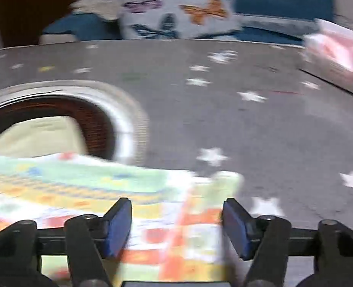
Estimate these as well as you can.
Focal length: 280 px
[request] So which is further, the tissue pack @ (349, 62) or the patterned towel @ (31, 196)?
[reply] The tissue pack is further away.
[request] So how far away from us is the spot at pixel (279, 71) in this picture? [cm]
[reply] The depth is 38.3cm.
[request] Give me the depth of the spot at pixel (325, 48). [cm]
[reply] Maybe 34.0cm.
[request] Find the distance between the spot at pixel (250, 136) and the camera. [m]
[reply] Close to 0.263m.
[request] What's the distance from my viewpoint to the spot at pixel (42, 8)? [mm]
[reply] Estimated at 1948mm.
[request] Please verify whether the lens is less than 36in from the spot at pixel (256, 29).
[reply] no
